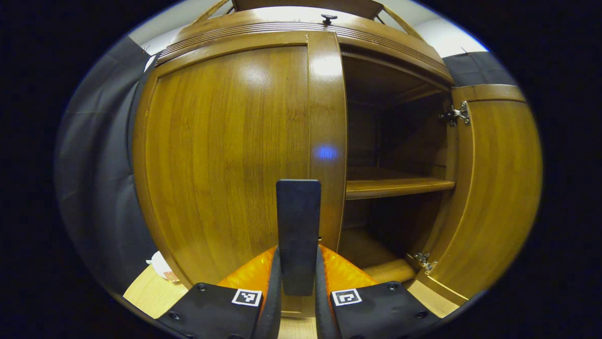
Q: hey which is further back, the surface at (248,78) or the surface at (201,227)
(a) the surface at (201,227)
(b) the surface at (248,78)
A: a
Q: Straight-line distance, the surface at (379,233) to the surface at (270,174)?
(a) 50.1 cm
(b) 163.5 cm
(c) 74.3 cm
(d) 110.2 cm
A: a
Q: Work out how far the surface at (201,227) is from the surface at (248,78).
(a) 21.2 cm
(b) 34.3 cm
(c) 55.4 cm
A: a
Q: The surface at (379,233) or the surface at (313,118): which one is farther away from the camera?
(a) the surface at (313,118)
(b) the surface at (379,233)
A: b
